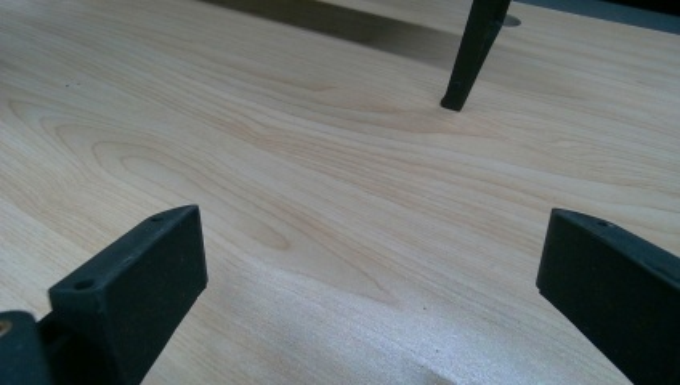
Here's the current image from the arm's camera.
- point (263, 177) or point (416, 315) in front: point (416, 315)
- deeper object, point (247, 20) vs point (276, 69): point (247, 20)
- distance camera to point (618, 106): 24.7 cm
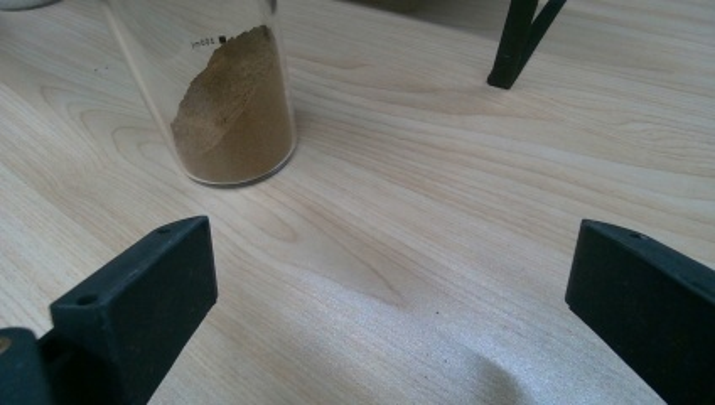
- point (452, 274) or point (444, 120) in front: point (452, 274)
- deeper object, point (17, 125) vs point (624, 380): point (17, 125)
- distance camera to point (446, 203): 15.0 cm
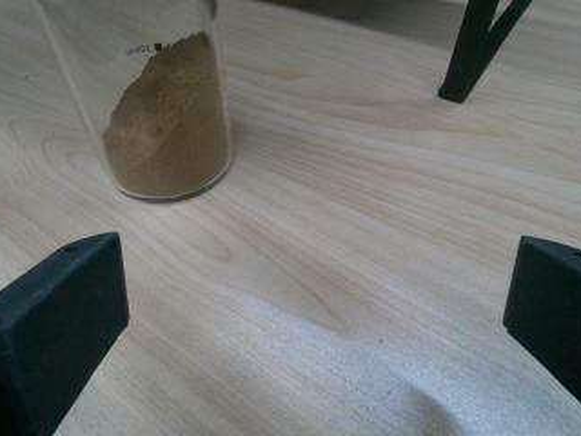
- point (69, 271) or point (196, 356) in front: point (69, 271)
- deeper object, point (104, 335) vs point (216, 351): point (216, 351)
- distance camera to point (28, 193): 16.1 cm
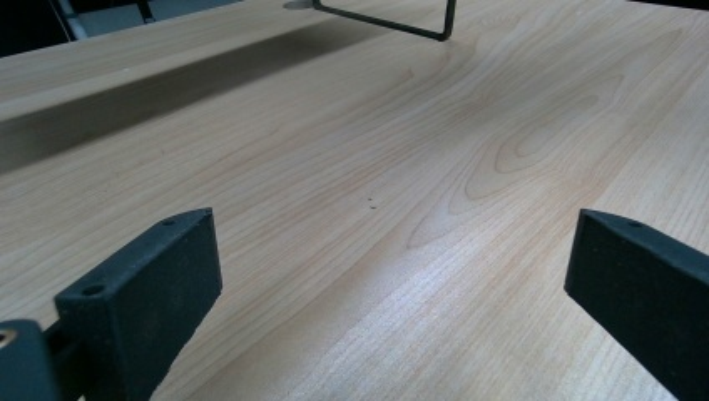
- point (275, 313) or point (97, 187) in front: point (275, 313)
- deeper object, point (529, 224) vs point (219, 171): point (219, 171)
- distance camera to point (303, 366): 10.1 cm
